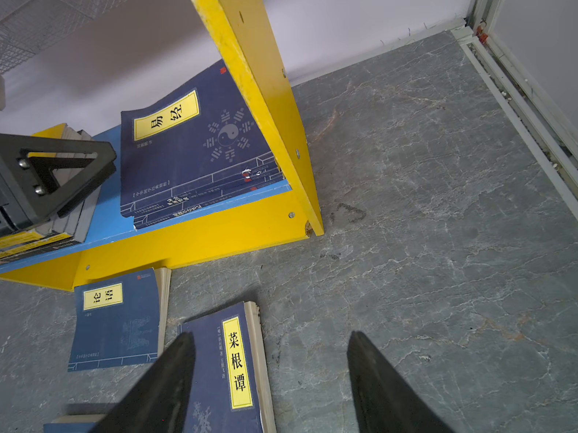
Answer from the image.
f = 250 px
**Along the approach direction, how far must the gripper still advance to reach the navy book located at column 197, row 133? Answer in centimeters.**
19.2 centimeters in the pointing direction.

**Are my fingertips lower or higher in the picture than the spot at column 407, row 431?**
In the picture, the fingertips appear higher than the spot at column 407, row 431.

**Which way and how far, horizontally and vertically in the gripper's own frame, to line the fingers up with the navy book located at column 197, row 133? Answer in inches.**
Go 2.9 inches to the left and 1.5 inches up.

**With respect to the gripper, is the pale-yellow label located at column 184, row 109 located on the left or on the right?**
I'd say left.

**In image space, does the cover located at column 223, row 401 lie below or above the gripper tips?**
In the image, the cover located at column 223, row 401 is below the gripper tips.

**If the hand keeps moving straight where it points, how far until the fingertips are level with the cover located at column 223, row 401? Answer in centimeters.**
11.1 centimeters in the pointing direction.

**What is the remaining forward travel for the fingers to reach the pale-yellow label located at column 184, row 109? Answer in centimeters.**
The pale-yellow label located at column 184, row 109: 21.6 centimeters.

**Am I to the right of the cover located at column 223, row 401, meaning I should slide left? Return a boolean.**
true

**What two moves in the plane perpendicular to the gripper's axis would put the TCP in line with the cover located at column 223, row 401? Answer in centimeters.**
The in-plane displacement from the gripper axis to the cover located at column 223, row 401 amounts to 5.7 centimeters to the left and 25.2 centimeters down.

